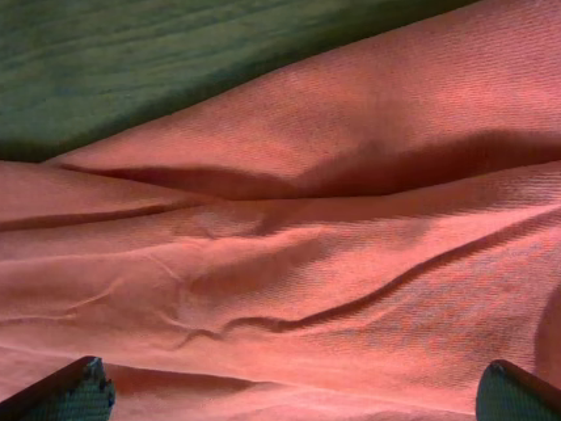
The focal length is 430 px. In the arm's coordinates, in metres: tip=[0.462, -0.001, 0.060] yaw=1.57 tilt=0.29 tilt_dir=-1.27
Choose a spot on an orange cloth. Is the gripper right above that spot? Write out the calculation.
Orange cloth: at (424, 211)
Spot straight below the gripper: (330, 277)
Error right in the picture ≈ 0.023 m
Error up in the picture ≈ 0.024 m
Picture right, in the arm's axes = (cos(yaw), sin(yaw)) = (cos(1.57), sin(1.57)) = (0.001, 1.000)
Picture up, in the arm's axes = (-sin(yaw), cos(yaw)) = (-1.000, 0.001)
Move = error right · picture right + error up · picture up = 0.023 · (0.001, 1.000) + 0.024 · (-1.000, 0.001) = (-0.024, 0.023) m
Target = tip + move = (0.462, -0.001) + (-0.024, 0.023) = (0.438, 0.022) m
Length of the move = √((-0.024)² + 0.023²) = 0.033 m
Lined up (within 0.02 m)? 0.033 ≥ 0.02, so no
